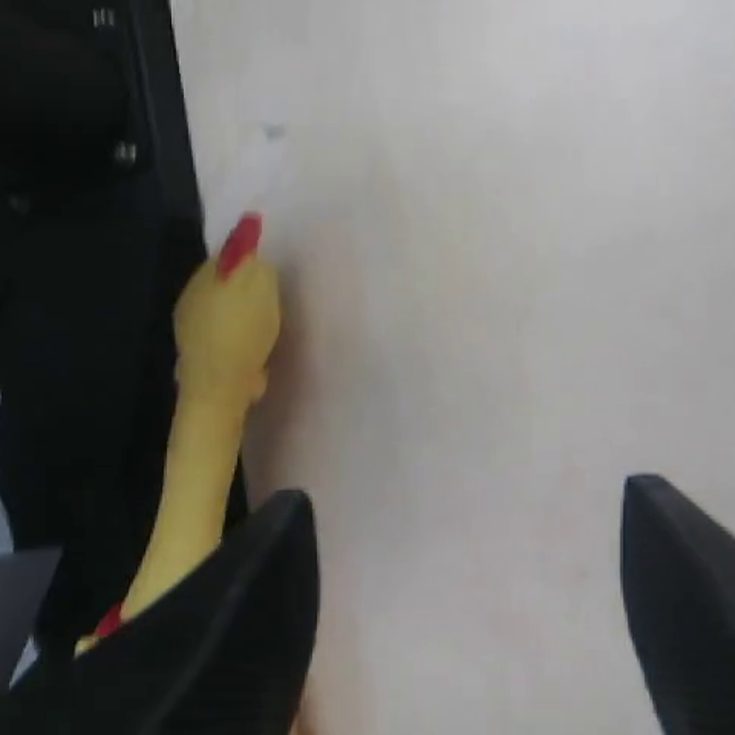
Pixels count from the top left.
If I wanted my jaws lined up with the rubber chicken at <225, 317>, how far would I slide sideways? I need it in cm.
Taken left-right from the claw, the rubber chicken at <225, 317> is located 8.3 centimetres to the left.
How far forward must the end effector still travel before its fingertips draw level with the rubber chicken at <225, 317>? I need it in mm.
The approach-axis offset between the TCP and the rubber chicken at <225, 317> is 153 millimetres.
